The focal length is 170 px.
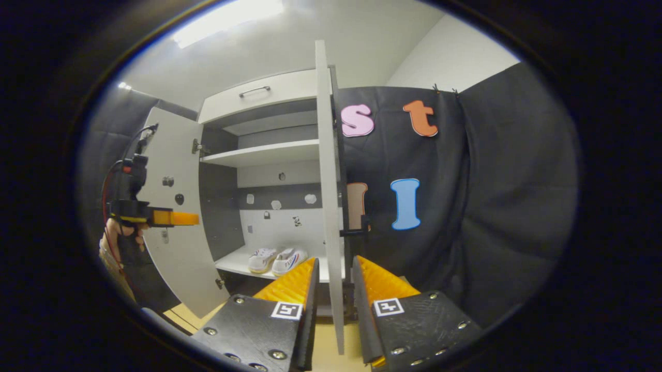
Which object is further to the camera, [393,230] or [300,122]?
[393,230]

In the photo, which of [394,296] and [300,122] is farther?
[300,122]

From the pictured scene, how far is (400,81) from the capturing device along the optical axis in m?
1.525

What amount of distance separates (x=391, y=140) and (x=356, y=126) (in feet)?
0.755

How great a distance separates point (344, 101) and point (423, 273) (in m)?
1.288

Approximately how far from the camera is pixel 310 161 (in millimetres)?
752

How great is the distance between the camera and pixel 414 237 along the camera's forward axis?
0.773m

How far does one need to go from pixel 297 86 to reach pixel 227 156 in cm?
36.1

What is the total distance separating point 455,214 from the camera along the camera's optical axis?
0.717 m

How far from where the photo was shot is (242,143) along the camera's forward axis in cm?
74.4

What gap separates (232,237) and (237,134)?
582 mm

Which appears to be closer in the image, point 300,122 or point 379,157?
point 300,122

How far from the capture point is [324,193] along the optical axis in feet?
0.560

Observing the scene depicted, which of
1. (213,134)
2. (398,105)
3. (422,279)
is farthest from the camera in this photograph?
(398,105)

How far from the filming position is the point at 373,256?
82.2 cm

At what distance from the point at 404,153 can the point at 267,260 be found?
33.93 inches

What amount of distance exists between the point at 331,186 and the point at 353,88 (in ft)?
3.659

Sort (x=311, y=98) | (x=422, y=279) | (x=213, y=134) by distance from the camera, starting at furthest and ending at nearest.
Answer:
(x=422, y=279) → (x=213, y=134) → (x=311, y=98)

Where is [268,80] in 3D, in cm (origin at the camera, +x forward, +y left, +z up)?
(44.4, 22.8, 44.5)

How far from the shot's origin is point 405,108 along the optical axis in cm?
83.2

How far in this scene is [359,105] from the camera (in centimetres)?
91.7

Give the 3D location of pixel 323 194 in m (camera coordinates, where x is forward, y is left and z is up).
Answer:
(0.171, 0.009, -0.005)

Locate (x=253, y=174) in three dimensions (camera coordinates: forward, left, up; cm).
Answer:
(77.0, 39.4, 8.9)
